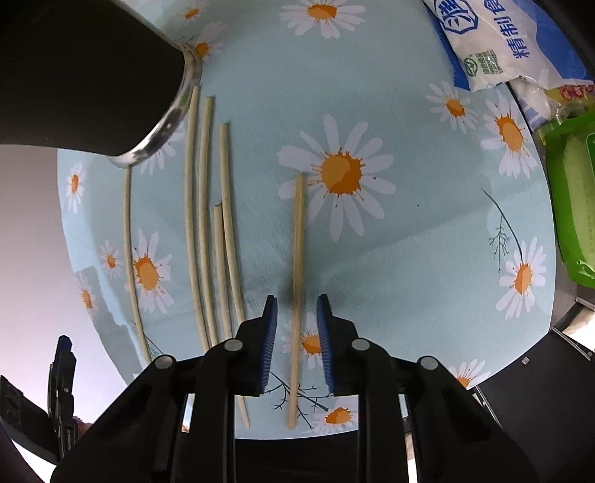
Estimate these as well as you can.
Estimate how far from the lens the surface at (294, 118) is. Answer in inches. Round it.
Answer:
5 in.
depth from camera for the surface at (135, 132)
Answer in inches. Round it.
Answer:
5 in.
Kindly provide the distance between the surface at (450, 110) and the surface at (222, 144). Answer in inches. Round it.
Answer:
6 in.
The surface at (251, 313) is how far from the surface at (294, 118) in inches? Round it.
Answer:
5 in.
